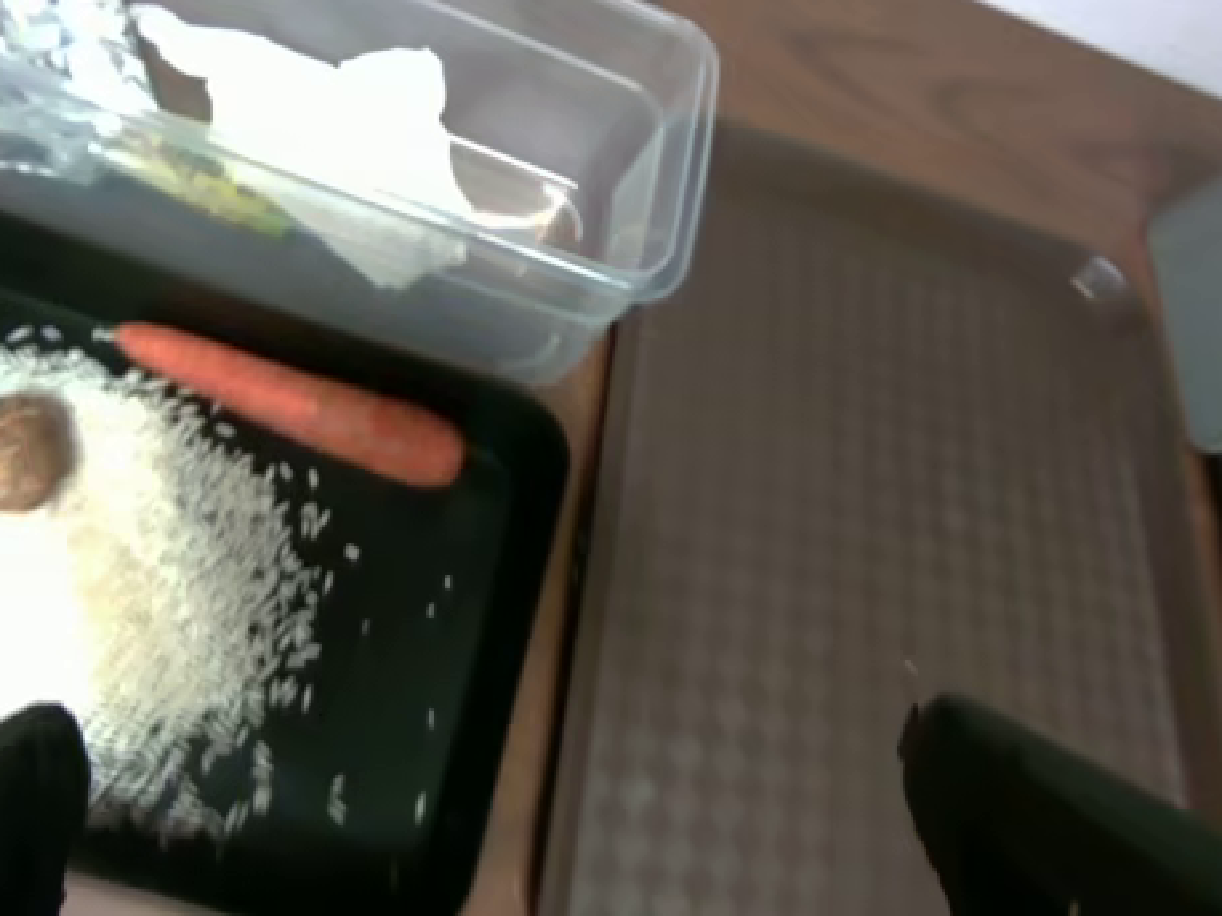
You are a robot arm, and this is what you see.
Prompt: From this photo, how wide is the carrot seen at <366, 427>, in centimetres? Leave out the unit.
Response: 2.3

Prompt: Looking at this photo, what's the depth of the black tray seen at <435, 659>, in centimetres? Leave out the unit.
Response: 31.4

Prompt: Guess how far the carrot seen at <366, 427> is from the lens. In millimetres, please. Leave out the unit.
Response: 315

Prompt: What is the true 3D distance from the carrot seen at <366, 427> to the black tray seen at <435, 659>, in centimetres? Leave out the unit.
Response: 8.8

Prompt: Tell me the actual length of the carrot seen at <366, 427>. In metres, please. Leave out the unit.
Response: 0.132

